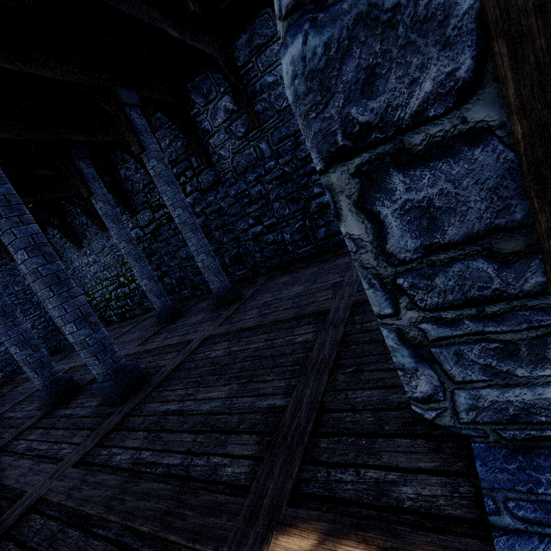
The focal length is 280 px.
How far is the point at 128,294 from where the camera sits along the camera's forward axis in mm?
12992

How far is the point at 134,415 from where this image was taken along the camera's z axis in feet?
12.4

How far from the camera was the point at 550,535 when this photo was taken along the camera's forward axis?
3.68ft

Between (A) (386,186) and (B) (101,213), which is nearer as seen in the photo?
(A) (386,186)

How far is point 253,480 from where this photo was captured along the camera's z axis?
2.01 meters

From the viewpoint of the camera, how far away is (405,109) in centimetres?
105

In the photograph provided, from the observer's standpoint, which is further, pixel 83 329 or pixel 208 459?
pixel 83 329

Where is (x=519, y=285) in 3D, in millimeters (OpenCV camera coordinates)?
(1003, 41, 1132)

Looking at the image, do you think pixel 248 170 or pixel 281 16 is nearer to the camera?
pixel 281 16

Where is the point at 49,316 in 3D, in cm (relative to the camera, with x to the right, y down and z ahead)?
(-1089, 197, 1328)

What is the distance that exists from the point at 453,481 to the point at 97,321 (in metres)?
4.85

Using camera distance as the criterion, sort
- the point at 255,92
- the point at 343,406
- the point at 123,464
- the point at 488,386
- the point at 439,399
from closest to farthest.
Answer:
the point at 488,386
the point at 439,399
the point at 343,406
the point at 123,464
the point at 255,92

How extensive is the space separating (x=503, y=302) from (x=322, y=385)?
177 cm

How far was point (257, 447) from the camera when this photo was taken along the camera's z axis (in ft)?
7.50

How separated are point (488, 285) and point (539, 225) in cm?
28

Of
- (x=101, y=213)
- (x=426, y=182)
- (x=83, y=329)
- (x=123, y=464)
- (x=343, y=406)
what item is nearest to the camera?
(x=426, y=182)

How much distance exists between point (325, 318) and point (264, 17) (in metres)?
7.32

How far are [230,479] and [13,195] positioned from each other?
4731mm

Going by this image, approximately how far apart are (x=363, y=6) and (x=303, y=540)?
2.46 m

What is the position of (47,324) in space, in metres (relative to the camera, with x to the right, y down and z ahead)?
(-10.86, 2.32, 13.14)

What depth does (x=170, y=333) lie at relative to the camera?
23.1ft

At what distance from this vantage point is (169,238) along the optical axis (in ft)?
33.6

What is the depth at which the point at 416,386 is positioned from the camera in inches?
60.0
